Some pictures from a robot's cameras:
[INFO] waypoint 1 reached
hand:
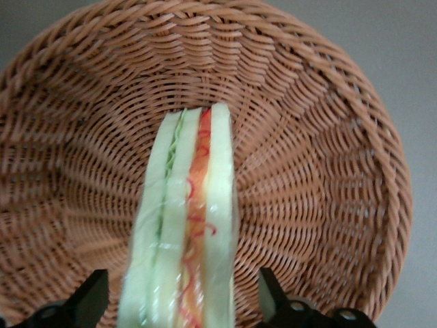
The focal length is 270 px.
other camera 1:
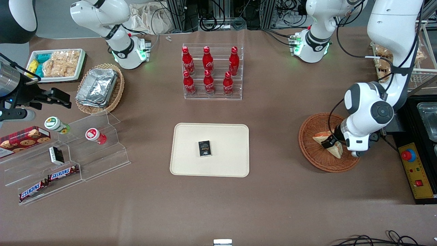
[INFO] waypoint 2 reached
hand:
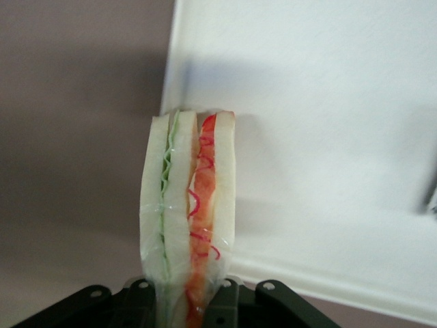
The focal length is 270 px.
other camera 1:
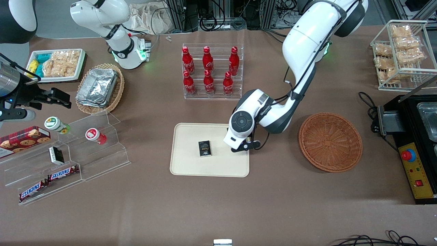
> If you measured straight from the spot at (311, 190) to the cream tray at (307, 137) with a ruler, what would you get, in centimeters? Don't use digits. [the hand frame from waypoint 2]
four centimetres
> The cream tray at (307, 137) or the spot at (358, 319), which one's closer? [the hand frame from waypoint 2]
the cream tray at (307, 137)
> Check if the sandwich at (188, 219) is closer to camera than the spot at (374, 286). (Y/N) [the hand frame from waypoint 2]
Y
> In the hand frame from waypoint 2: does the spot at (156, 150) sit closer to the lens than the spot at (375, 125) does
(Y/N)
Y
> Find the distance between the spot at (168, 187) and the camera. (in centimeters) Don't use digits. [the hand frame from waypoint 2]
thirteen centimetres
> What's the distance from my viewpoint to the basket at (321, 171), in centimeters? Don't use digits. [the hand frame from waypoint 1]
twenty centimetres
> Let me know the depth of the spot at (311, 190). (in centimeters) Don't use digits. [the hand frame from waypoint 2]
twenty centimetres
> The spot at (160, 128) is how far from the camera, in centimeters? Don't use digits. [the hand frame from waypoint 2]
fifteen centimetres
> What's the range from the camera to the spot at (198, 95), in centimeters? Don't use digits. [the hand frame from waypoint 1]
nineteen centimetres
